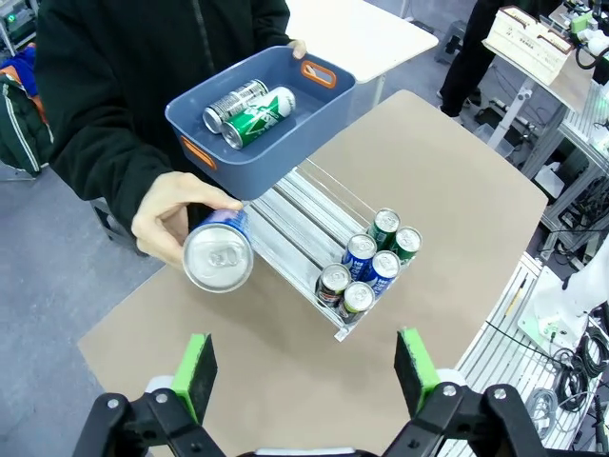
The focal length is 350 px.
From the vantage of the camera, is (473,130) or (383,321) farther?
(473,130)

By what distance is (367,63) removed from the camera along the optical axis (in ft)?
3.63

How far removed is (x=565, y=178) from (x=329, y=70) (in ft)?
6.68

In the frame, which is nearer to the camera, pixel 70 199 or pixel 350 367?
pixel 350 367

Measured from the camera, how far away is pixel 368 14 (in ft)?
4.31

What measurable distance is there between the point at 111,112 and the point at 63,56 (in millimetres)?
134

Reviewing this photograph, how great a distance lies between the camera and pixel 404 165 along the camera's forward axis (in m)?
0.88

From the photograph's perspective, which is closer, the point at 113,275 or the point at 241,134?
the point at 241,134

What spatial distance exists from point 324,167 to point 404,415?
0.61 meters

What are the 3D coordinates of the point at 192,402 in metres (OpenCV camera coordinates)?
(-0.041, 0.061, 0.107)

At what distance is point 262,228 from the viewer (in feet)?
2.50

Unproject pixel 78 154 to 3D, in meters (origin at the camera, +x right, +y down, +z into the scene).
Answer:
(-0.334, -0.111, 0.417)

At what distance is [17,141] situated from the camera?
1.42 metres

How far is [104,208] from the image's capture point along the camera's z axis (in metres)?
1.35

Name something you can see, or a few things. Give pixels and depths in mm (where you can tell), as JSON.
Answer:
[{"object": "green can", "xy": [259, 116], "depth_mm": 525}, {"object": "black can", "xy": [234, 103], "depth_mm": 524}, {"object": "tub", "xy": [285, 143], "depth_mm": 459}, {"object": "offered can", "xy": [219, 255]}]

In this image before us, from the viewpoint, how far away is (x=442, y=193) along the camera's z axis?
0.84 meters

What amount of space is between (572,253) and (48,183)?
3486 millimetres

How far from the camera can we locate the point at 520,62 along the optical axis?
4.055 ft
